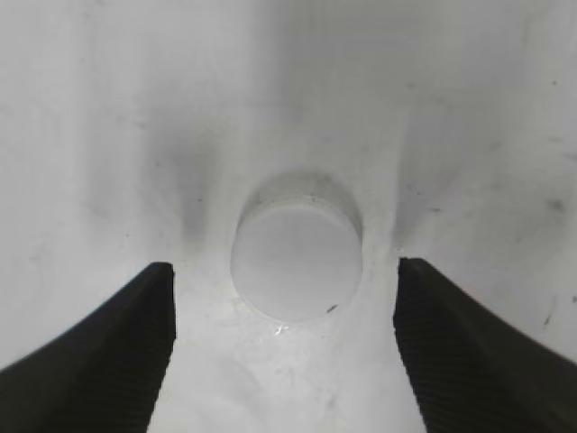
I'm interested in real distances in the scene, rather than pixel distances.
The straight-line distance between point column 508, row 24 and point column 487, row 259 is 6.2 cm.
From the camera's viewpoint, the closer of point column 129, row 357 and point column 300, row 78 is point column 129, row 357.
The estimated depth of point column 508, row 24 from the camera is 10.9 cm.
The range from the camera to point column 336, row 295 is 12.2 cm.
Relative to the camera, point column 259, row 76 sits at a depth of 11.5 cm.
